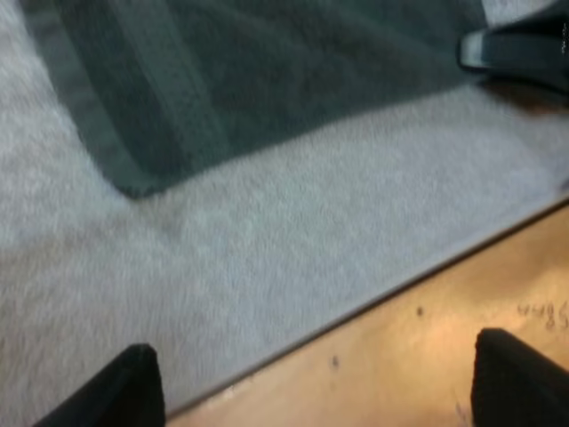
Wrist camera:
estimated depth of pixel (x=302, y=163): 33 cm.
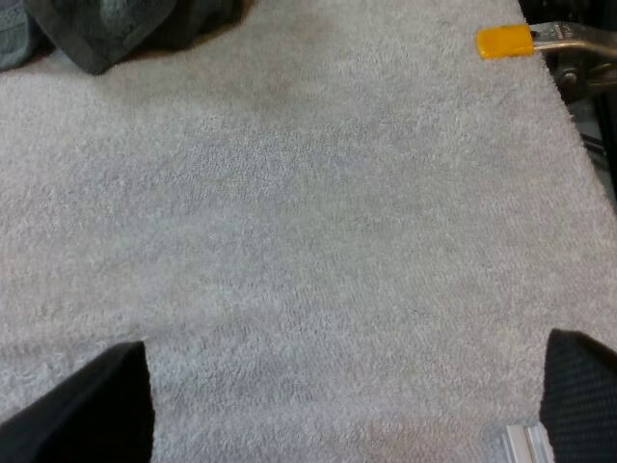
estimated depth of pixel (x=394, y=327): 27 cm.
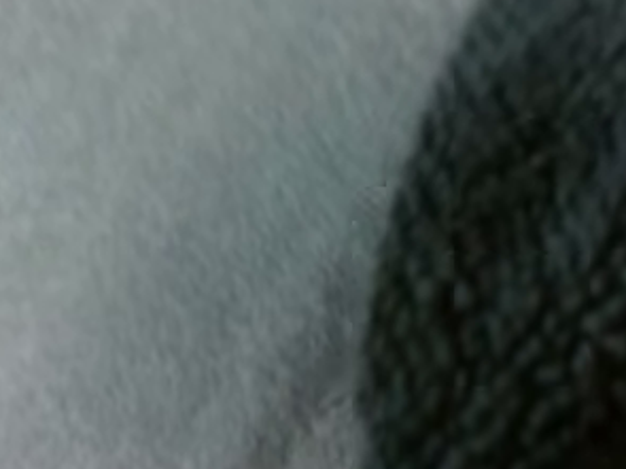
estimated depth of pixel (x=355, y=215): 43 cm.
